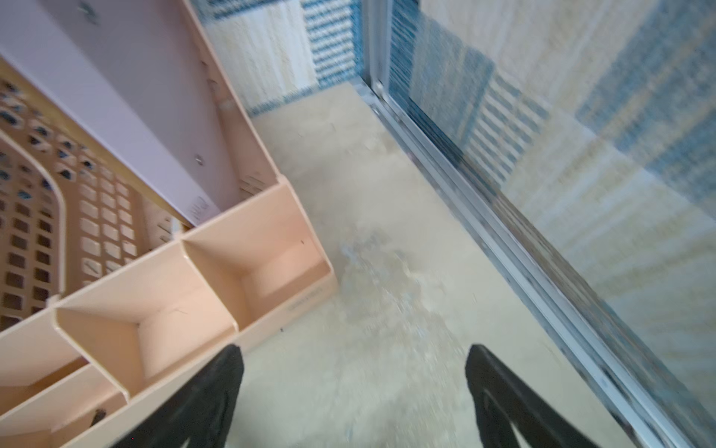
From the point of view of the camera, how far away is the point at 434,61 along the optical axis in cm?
31.8

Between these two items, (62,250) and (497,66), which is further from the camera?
(497,66)

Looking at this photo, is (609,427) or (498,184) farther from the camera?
(498,184)

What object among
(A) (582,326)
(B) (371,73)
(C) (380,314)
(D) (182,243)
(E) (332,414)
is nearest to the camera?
(D) (182,243)

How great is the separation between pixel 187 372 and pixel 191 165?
13.9 cm

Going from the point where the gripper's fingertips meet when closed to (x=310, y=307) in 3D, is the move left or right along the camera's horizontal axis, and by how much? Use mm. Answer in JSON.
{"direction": "left", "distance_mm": 41}

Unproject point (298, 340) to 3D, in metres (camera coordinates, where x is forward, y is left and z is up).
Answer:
(0.229, 0.050, -0.100)

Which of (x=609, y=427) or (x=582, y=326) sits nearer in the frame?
(x=609, y=427)

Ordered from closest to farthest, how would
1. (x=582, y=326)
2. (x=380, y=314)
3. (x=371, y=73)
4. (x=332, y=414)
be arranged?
(x=332, y=414) < (x=380, y=314) < (x=582, y=326) < (x=371, y=73)

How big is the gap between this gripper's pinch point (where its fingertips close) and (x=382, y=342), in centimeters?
14.0

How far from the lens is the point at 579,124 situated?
0.198m

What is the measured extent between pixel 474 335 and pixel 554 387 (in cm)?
6.5

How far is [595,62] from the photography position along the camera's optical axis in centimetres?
17.4

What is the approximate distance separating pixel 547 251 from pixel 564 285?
3.7cm

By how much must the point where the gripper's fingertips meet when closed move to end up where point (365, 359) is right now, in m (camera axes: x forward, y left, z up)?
(0.123, -0.009, -0.060)

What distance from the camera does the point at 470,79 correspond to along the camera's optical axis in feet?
0.918

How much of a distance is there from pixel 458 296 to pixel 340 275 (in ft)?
0.374

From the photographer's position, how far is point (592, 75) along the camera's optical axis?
0.178 m

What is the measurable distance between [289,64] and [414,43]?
0.183 meters

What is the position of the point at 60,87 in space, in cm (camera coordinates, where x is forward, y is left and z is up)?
(10.2, 11.9, 5.1)

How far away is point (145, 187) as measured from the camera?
0.150m

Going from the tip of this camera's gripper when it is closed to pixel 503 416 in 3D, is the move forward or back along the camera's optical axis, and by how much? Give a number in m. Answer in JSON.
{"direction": "back", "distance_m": 0.019}

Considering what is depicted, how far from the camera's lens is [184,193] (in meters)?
0.163

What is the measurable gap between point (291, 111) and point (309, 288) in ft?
0.899

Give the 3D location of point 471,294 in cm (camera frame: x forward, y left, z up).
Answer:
(23.8, -11.1, -6.3)

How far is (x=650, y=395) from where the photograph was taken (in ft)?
0.742

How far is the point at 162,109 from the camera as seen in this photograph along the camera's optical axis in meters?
0.157
